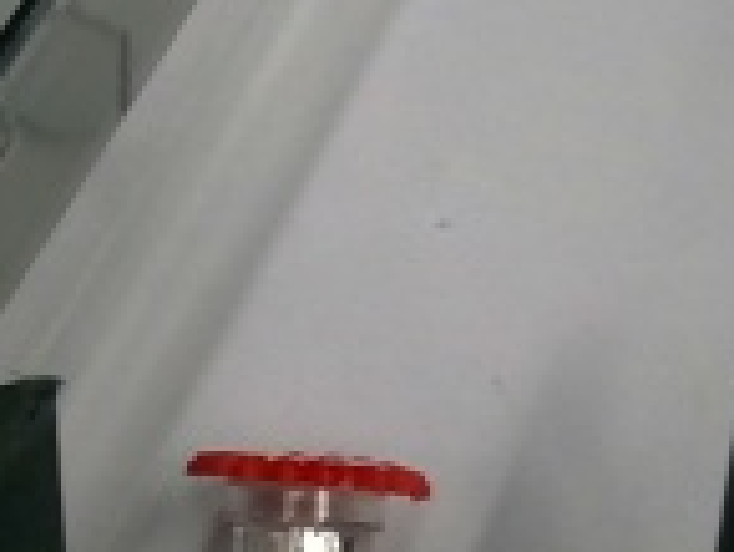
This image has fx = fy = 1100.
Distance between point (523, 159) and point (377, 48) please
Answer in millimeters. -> 25 millimeters
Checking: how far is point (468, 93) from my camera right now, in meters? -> 0.149 meters
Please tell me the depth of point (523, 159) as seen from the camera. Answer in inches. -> 5.8 inches
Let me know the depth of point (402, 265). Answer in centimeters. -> 13.6 centimeters
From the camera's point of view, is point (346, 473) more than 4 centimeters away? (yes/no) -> yes
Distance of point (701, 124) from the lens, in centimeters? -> 15.4 centimeters
